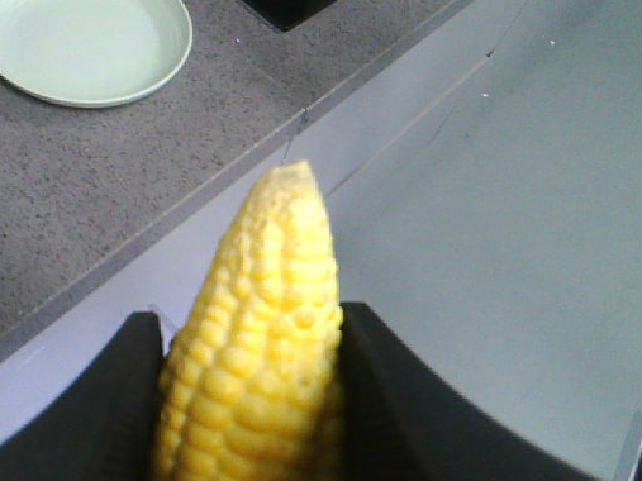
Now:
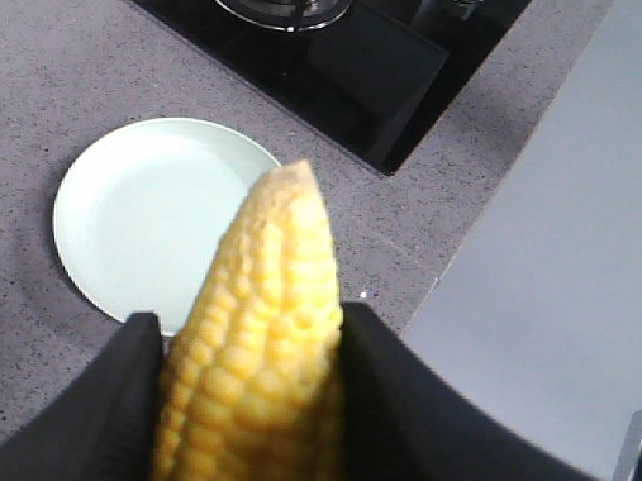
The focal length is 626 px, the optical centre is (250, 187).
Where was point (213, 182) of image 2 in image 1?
[123, 12]
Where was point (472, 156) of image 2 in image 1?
[366, 28]
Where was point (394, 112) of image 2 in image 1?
out of view
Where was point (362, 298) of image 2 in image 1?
[233, 112]
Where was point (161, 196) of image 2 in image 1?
[75, 14]
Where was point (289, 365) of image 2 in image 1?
moved
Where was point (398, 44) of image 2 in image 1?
out of view
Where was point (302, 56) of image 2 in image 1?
out of view
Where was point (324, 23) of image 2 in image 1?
out of view
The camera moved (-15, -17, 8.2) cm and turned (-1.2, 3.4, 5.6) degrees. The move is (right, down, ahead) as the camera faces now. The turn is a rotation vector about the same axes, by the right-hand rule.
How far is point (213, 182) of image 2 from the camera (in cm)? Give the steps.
In image 1: (123, 12)
Lens distortion: small
With the camera's turn undone = (123, 12) rotated by (1.2, -3.4, -5.6) degrees = (65, 10)
Disparity in y = 10 - 182 = -172 px
Pixels from centre = 10 - 187 = -177 px
Depth = (focal length · move down - pixels from centre · move ahead) / disparity = (626 · (-17) - (-177) · 8.2) / (-172) = (-10642 - (-1451.4)) / (-172) = -9190.6 / (-172) = 53.4 cm
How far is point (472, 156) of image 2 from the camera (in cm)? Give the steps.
In image 1: (366, 28)
Lens distortion: small
With the camera's turn undone = (366, 28) rotated by (1.2, -3.4, -5.6) degrees = (312, 7)
Disparity in x = 312 - 472 = -160 px
Pixels from centre = 312 - 250 = 62 px
Depth = (focal length · move right - pixels from centre · move ahead) / disparity = (626 · (-15) - 62 · 8.2) / (-160) = (-9390 - 508.4) / (-160) = -9898.4 / (-160) = 61.9 cm
